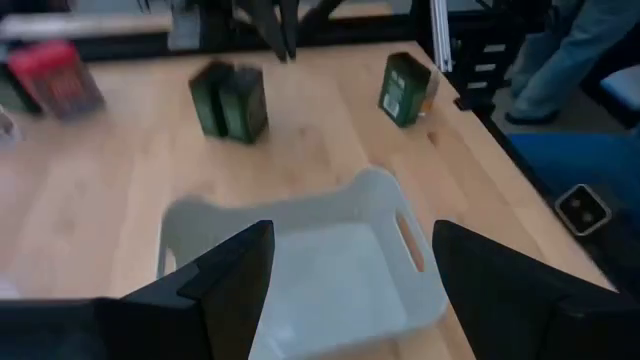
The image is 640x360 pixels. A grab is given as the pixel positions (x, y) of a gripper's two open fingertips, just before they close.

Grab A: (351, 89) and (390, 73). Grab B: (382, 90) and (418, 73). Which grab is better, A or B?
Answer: B

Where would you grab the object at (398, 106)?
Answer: [[377, 72], [443, 87]]

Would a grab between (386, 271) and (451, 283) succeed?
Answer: Yes

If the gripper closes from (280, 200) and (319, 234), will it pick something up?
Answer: Yes

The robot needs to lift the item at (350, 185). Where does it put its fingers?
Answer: [[374, 242], [427, 222]]

